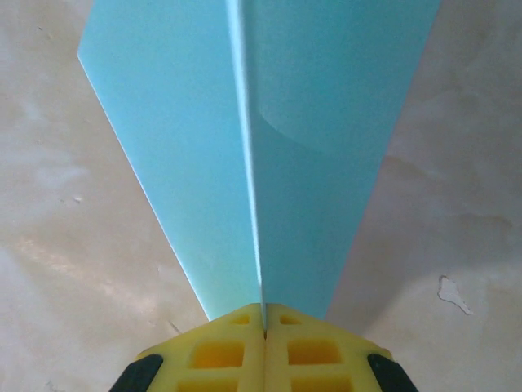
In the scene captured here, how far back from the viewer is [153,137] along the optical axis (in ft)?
0.319

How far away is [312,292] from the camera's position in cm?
10.4

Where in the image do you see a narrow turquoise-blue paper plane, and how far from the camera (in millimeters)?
(318, 122), 99 millimeters

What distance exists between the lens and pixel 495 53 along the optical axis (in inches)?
4.06

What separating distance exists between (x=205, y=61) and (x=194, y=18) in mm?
13

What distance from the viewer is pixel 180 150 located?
0.321ft

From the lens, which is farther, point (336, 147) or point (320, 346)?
point (336, 147)

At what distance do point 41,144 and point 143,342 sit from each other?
0.227ft

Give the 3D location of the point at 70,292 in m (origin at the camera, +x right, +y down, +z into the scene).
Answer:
(-0.060, 0.029, 0.100)

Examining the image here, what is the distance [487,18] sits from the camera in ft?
0.335

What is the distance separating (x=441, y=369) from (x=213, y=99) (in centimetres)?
11.8

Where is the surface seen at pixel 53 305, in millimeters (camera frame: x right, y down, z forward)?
(-65, 33, 100)

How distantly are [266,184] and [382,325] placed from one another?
0.061 meters

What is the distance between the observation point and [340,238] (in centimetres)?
10.3

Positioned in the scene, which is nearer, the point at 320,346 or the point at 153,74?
the point at 320,346

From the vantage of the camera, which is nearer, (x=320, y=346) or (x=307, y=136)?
(x=320, y=346)

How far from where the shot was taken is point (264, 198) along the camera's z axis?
0.100 meters

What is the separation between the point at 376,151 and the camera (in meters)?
0.102
